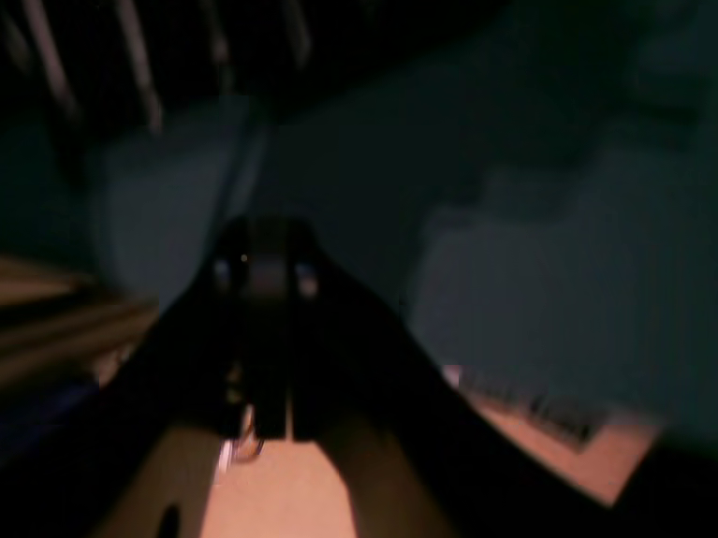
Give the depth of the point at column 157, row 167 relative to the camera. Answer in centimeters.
~17.9cm.
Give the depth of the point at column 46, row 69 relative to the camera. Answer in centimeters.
~17.7cm.
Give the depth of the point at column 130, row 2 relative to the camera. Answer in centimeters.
~17.0cm.
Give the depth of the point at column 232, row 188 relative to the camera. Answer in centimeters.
~17.6cm.
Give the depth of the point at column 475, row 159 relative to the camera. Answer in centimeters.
~16.8cm.
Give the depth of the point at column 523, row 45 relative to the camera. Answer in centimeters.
~16.4cm.
